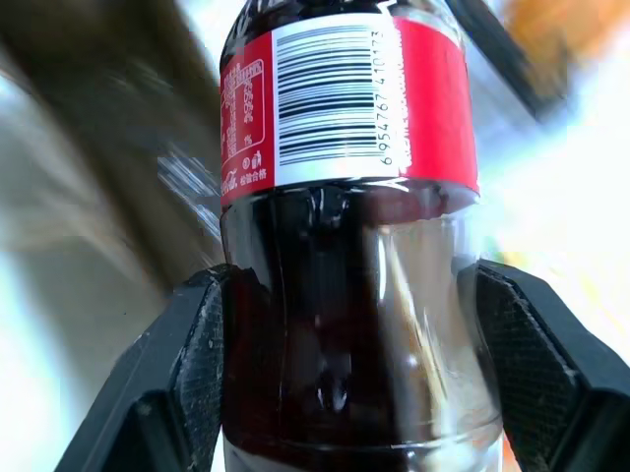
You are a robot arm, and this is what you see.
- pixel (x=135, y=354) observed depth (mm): 65
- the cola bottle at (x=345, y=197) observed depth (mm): 72
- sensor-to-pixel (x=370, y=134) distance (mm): 73
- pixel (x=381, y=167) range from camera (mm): 73
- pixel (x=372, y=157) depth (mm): 73
